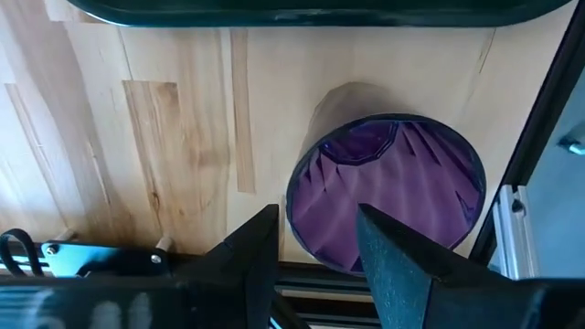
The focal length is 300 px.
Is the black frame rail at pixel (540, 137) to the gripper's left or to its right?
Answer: Right
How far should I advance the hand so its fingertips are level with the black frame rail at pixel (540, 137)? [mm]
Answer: Approximately 131 mm
